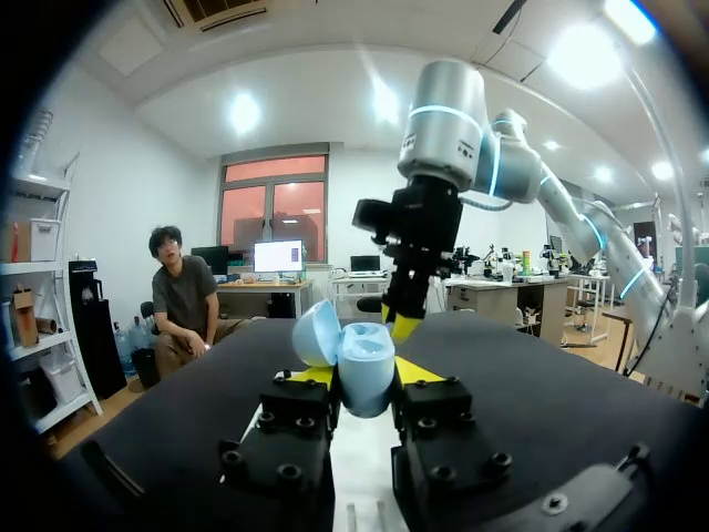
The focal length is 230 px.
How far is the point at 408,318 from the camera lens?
0.25m

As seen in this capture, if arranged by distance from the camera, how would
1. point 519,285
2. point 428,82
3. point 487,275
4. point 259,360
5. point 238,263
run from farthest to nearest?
point 238,263 > point 487,275 > point 519,285 > point 259,360 > point 428,82

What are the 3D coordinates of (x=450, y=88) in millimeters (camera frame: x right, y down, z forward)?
(101, -217, 199)

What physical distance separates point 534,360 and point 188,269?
4.839 ft

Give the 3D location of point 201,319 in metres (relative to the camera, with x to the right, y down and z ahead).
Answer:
(-0.942, 0.280, 1.078)

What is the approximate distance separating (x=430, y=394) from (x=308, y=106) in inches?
102.54

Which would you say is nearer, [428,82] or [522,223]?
[428,82]

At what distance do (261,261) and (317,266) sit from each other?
67.6 cm

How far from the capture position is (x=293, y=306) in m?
2.09

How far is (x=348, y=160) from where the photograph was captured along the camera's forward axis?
277.2cm

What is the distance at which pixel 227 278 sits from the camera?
6.574 ft

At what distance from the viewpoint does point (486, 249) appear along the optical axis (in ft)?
9.07

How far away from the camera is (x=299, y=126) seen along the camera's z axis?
7.431 ft

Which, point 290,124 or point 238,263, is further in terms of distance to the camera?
point 238,263

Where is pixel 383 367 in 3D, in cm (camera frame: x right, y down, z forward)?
(0.8, 4.1, 9.3)

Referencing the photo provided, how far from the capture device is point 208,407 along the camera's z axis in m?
0.19

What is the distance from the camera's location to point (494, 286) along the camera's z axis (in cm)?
141.6

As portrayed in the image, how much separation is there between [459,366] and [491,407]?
0.12 metres

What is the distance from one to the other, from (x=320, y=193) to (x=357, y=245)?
0.85 meters

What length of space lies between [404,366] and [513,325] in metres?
1.80

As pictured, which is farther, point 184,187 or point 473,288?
point 184,187

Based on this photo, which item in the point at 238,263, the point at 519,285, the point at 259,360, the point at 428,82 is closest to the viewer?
the point at 428,82

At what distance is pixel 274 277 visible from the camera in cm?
224.7
